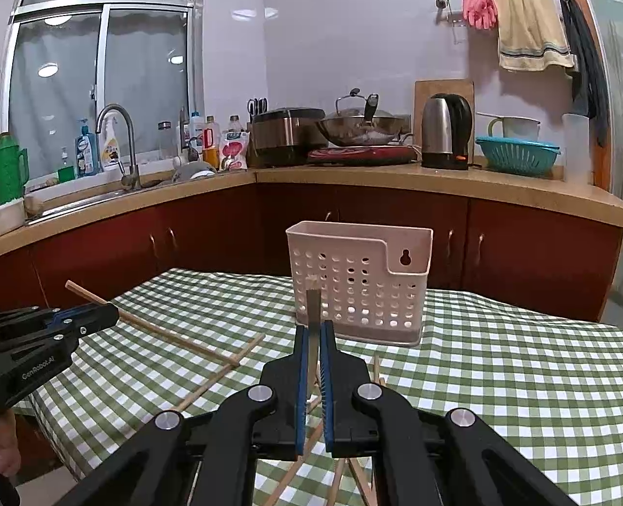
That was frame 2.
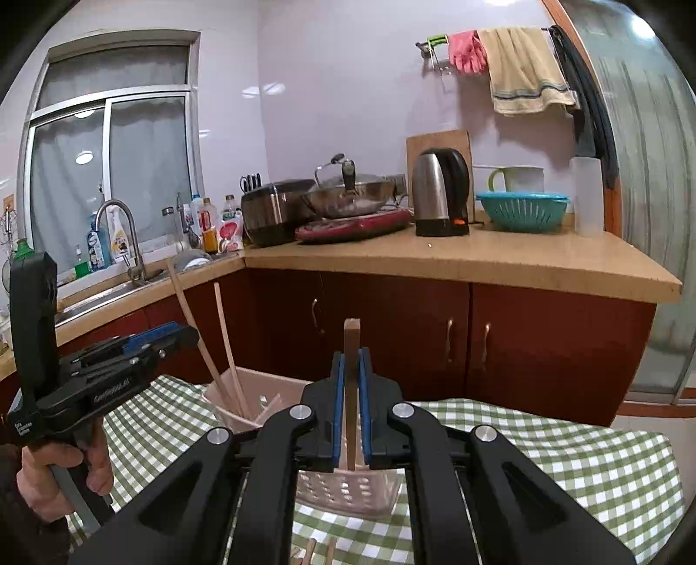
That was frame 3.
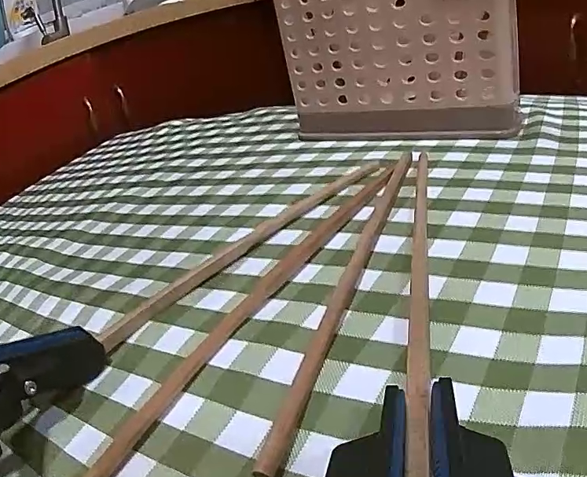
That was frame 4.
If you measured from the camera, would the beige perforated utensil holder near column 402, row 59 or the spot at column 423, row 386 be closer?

The spot at column 423, row 386.

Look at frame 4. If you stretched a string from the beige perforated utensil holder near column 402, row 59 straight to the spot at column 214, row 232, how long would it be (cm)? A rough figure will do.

18 cm.

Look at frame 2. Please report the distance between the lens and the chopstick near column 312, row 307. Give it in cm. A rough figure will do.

11 cm.

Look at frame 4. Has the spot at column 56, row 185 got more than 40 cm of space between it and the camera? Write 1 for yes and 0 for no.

1

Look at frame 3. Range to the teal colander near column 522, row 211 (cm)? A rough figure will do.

55 cm.

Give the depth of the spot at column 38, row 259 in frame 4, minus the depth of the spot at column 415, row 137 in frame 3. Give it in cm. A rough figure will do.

-56 cm.

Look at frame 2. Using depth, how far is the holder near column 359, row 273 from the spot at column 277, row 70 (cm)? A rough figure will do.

165 cm.

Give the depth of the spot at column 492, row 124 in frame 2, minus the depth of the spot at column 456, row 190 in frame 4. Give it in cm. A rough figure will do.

50 cm.

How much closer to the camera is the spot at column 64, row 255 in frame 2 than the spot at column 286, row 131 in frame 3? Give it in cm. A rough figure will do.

72 cm.

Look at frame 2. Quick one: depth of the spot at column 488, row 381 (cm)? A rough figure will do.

28 cm.

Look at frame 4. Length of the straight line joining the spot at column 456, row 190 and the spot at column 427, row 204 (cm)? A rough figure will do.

2 cm.

